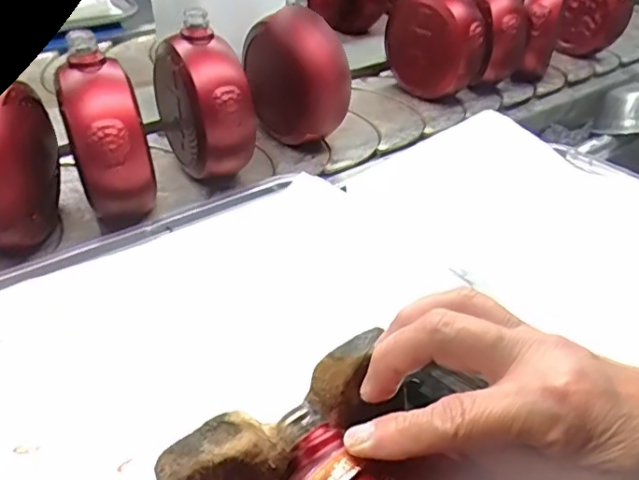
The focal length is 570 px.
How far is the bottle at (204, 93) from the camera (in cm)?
57.2
